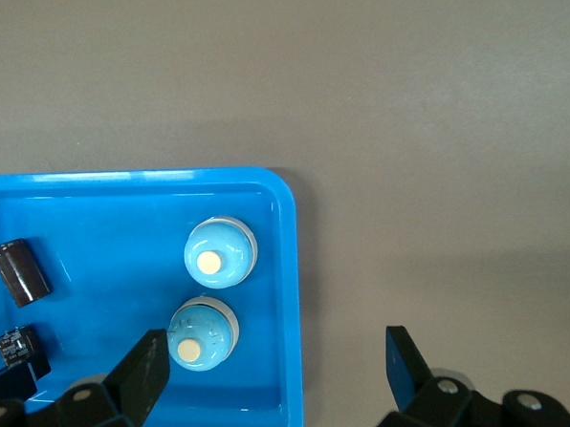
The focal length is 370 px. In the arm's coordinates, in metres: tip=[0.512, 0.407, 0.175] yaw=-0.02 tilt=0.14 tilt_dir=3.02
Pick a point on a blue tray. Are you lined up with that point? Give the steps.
Blue tray: at (106, 233)
Going straight down, the gripper lands at: (313, 245)
Offset right in the image ≈ -0.199 m
Offset up in the image ≈ 0.009 m
Image right, in the arm's axes = (cos(yaw), sin(yaw)) = (cos(-0.02), sin(-0.02)) = (1.000, -0.020)
Image up, in the arm's axes = (-sin(yaw), cos(yaw)) = (0.020, 1.000)
Move = offset right · image right + offset up · image up = -0.199 · (1.000, -0.020) + 0.009 · (0.020, 1.000) = (-0.199, 0.013) m
Goal = tip + move = (0.512, 0.407) + (-0.199, 0.013) = (0.313, 0.420) m
Length of the move = √((-0.199)² + 0.013²) = 0.199 m
Lined up (within 0.02 m)? 0.199 ≥ 0.02, so no
